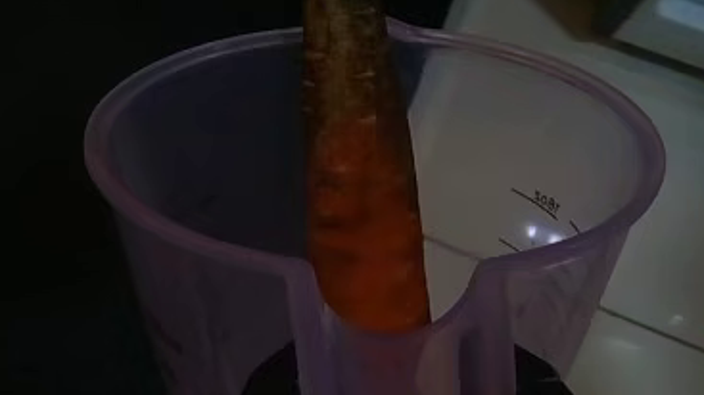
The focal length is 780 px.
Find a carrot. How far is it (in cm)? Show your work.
Position in the image: (365, 221)
Endpoints: (306, 114), (404, 104)
Size in the image = √((404 - 306)² + (114 - 104)²) = 99 px
True size ≈ 1.5 cm
Distance = focal length × true size / size in the image = 780 × 1.5 / 99 = 11.8 cm
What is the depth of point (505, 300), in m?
0.090
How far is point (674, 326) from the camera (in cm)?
67.4
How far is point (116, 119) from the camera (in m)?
0.136
